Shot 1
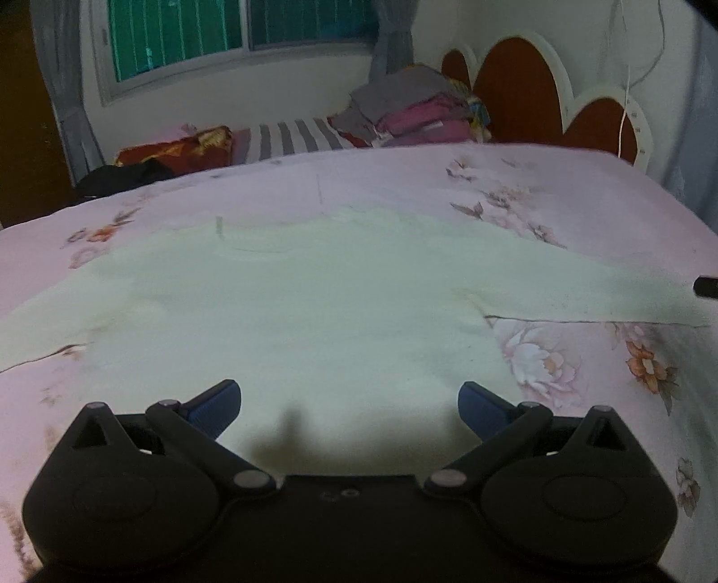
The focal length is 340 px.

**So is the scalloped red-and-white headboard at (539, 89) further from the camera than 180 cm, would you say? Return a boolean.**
False

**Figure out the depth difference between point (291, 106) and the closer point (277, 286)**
Just about 134.8 cm.

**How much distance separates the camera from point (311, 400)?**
Close to 21.8 cm.

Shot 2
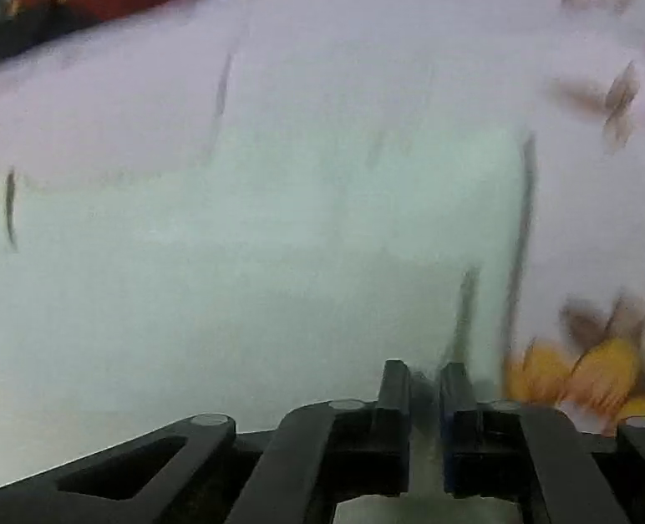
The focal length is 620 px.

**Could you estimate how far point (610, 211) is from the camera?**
22.3 cm from the camera.

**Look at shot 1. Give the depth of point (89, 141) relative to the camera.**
Estimated at 127.0 cm.

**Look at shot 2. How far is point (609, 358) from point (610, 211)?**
Best guess: 6.8 cm.

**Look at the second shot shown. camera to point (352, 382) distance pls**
About 19.9 cm.

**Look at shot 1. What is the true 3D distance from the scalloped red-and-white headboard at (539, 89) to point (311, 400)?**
They're about 145.0 cm apart.

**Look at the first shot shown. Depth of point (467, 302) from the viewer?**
It's about 28.5 cm away.

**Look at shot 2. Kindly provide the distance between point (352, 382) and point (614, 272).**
10.1 cm or so.

